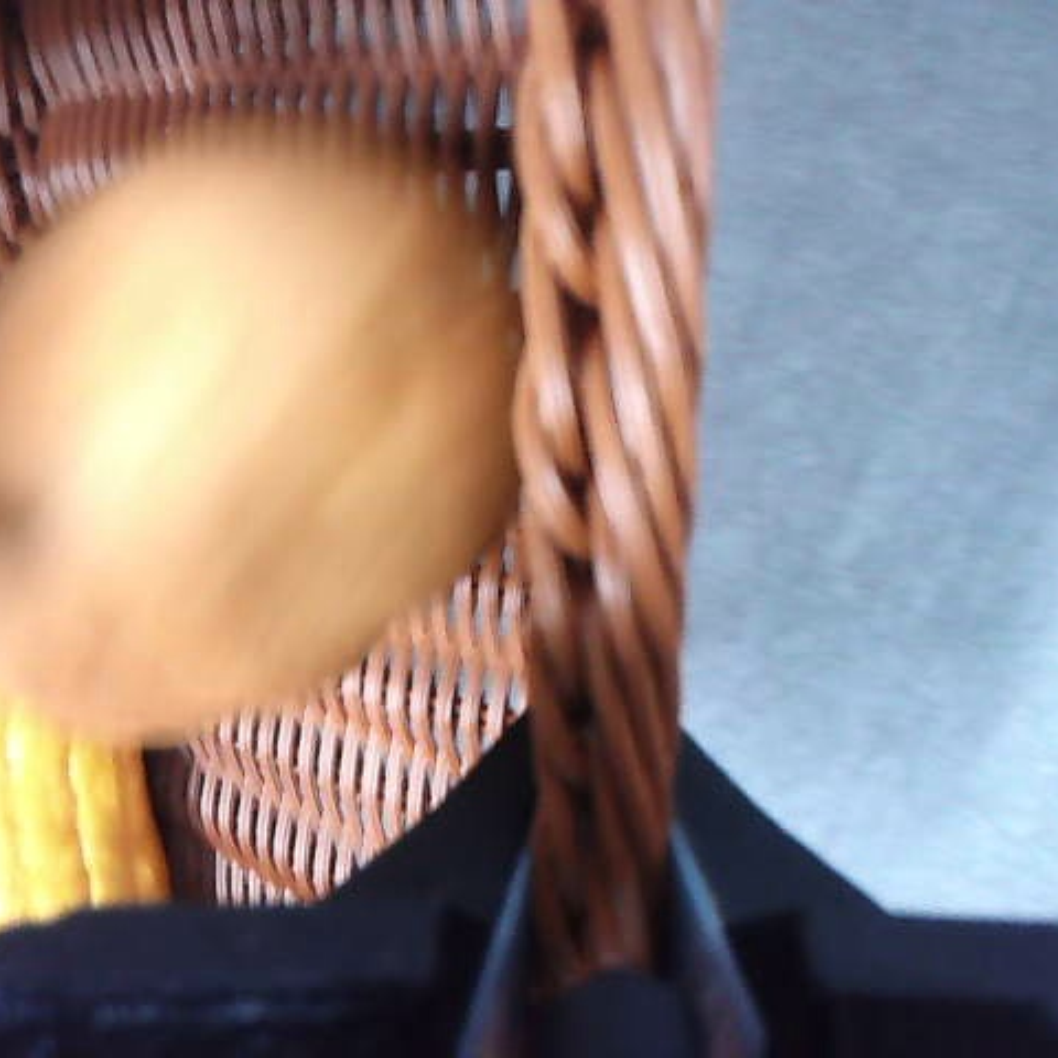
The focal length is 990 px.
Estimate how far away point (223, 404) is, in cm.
13.8
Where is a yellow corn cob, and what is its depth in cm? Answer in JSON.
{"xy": [31, 814], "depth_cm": 19.4}
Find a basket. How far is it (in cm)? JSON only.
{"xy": [560, 109], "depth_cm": 8.1}
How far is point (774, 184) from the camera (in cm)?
27.7
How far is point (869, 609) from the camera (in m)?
0.29
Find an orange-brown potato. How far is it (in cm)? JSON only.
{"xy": [214, 441], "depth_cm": 13.8}
